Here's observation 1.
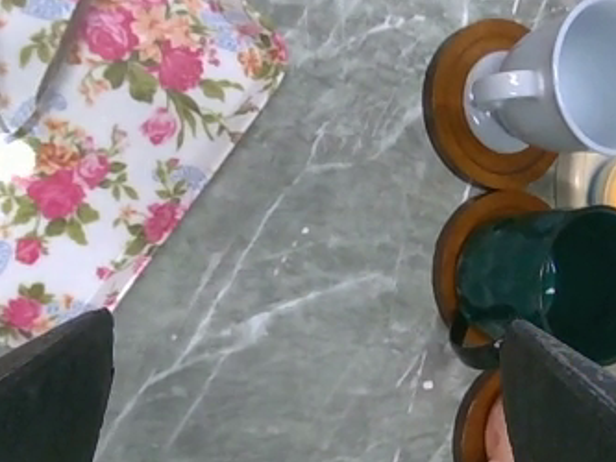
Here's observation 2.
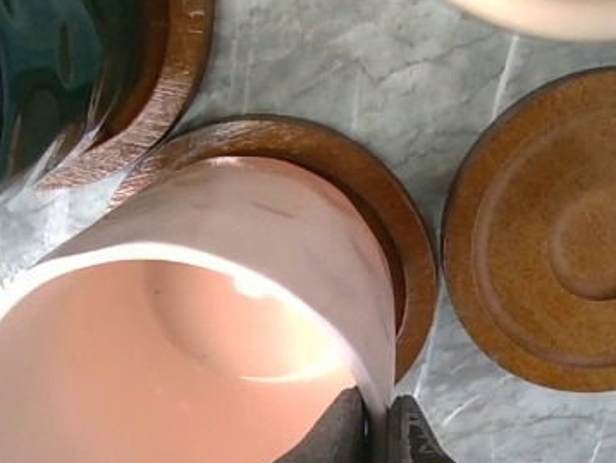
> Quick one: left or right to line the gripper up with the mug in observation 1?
right
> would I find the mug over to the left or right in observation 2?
left
